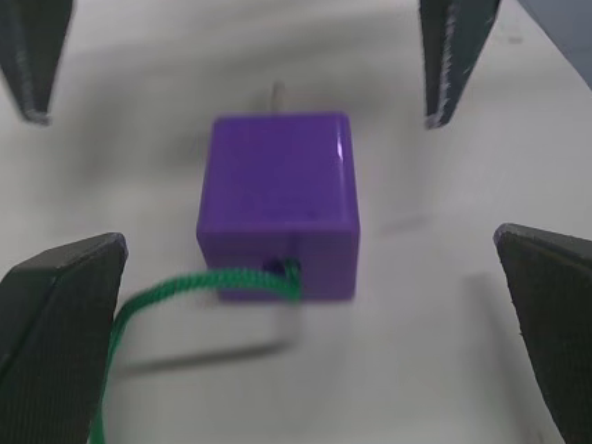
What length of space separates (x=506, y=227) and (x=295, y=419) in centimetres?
5.2

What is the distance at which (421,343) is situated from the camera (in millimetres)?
110

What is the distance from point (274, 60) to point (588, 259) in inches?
4.31

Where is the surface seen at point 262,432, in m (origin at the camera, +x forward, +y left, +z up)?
(0.102, 0.006, -0.039)

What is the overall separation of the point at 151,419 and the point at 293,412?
1.05 inches

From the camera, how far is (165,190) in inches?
5.28

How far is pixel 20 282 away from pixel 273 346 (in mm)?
54

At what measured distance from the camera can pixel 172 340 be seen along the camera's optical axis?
0.111m

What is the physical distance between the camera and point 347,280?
4.22 inches

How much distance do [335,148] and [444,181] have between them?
0.133 feet

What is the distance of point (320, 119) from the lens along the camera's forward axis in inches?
4.20

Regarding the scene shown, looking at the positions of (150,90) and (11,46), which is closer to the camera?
(11,46)

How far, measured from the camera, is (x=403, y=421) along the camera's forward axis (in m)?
0.102

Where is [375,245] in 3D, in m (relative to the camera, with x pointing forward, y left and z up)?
(0.123, -0.017, -0.005)

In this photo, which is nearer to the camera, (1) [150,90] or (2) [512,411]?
(2) [512,411]

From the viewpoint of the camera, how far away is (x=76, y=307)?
2.98 inches

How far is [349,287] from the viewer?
0.110 metres

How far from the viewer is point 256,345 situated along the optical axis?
0.364 feet

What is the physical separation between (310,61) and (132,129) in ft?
0.183

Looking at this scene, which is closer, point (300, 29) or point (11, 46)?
point (11, 46)

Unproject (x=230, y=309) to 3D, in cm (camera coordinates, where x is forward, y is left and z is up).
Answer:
(11.6, 1.4, -1.8)
